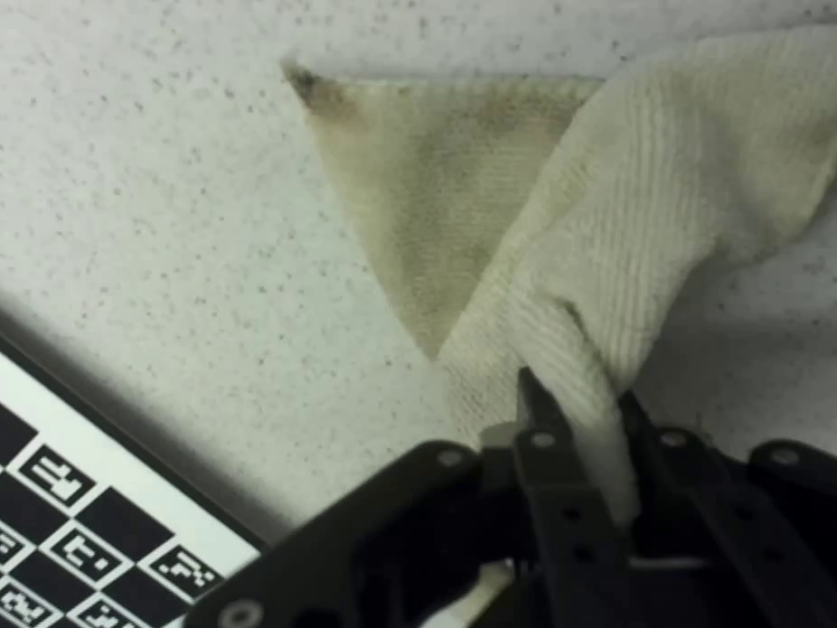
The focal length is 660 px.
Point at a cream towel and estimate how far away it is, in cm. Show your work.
Pixel: (631, 207)
Edge pixels: (593, 78), (622, 520)
Apparent size = sqrt((622 - 593)^2 + (520 - 78)^2) = 443 px
Actual size ≈ 10.2 cm
Distance = focal length * actual size / apparent size = 660 * 10.2 / 443 = 15.2 cm
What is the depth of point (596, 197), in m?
0.154
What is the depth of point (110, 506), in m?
0.250
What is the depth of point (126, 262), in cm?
20.8
